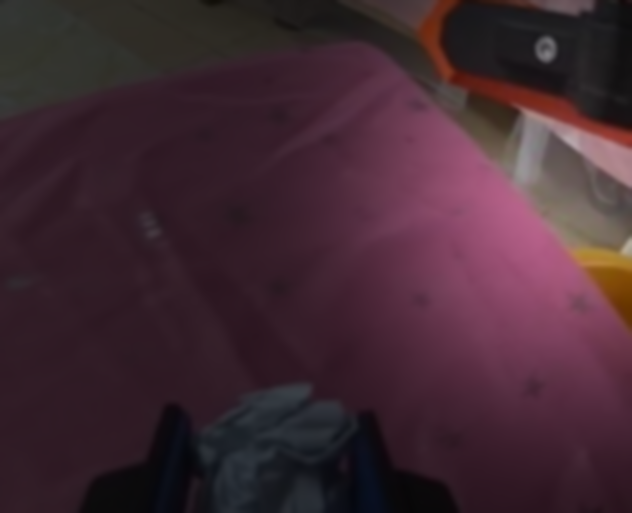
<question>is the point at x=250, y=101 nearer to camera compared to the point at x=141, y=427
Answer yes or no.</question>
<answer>No.</answer>
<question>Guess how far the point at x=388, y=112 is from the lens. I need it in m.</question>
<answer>0.296m.</answer>
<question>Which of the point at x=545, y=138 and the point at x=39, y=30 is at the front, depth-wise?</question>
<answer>The point at x=545, y=138.</answer>
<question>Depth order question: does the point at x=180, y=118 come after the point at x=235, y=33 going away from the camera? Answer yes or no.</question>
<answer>No.</answer>
